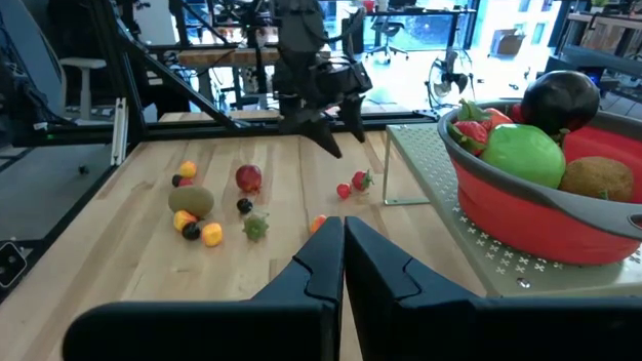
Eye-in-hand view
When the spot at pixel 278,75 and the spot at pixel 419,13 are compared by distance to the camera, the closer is the spot at pixel 278,75.
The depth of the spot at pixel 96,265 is 442 mm.
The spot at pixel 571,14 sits 3100 mm from the camera.
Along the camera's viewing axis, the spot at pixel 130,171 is 660 mm out.
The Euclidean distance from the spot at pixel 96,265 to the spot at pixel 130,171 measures 266 mm.
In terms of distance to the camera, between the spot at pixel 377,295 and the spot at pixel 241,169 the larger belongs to the spot at pixel 241,169.
